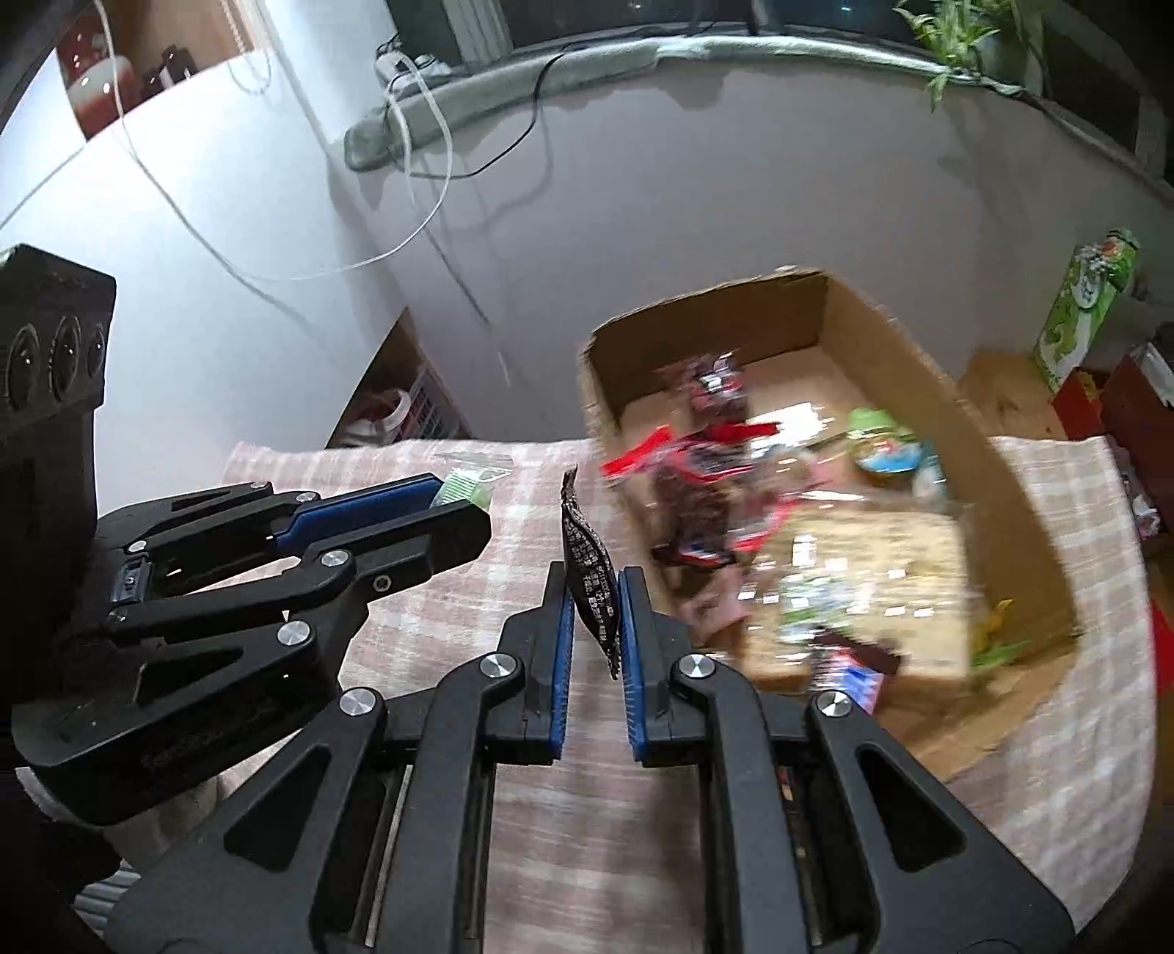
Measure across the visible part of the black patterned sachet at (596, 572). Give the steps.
Real size ≈ 1.2 cm
Endpoints: (568, 582), (613, 567)
Apparent size = √((613 - 568)² + (582 - 567)²) = 47 px
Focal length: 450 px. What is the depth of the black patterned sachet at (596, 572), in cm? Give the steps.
Depth = focal length × real size / apparent size = 450 × 1.2 / 47 = 11.5 cm
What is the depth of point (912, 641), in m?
0.134
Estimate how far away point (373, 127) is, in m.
0.412
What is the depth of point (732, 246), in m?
0.516
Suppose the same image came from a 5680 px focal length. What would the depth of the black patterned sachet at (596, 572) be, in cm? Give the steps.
Depth = focal length × real size / apparent size = 5680 × 1.2 / 47 = 145.0 cm
